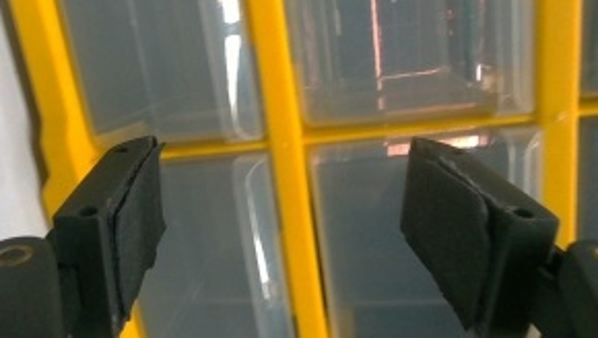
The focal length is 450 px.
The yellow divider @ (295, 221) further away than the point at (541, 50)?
yes

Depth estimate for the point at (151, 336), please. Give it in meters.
I'd estimate 0.217 m.

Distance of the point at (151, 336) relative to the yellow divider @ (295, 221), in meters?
They're about 0.101 m apart.

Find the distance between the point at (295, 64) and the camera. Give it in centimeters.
Close to 17.1 cm.

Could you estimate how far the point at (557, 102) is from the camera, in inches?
The camera is 6.3 in from the point at (557, 102).

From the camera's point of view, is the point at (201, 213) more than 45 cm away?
no

